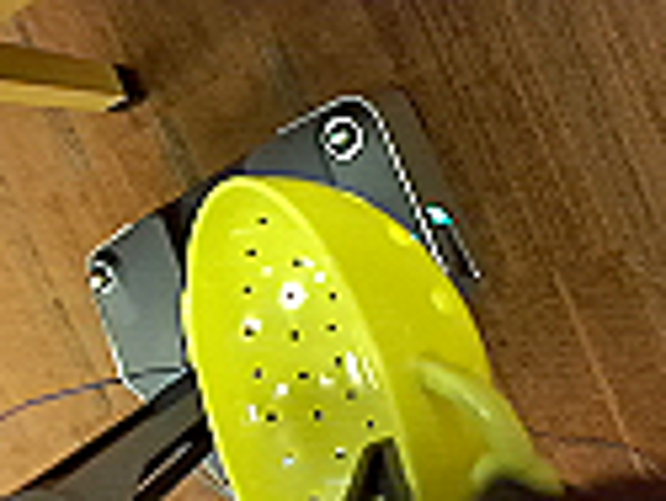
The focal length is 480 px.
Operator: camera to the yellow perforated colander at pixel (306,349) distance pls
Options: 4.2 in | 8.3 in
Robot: 8.3 in
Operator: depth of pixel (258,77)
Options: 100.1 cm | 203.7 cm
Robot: 100.1 cm
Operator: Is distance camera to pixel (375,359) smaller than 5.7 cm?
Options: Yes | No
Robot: No
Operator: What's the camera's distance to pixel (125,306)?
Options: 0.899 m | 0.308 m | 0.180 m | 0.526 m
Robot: 0.899 m
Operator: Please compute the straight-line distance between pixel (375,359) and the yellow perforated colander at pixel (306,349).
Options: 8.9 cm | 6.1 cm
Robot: 8.9 cm
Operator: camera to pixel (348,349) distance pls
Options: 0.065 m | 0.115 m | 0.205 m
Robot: 0.205 m
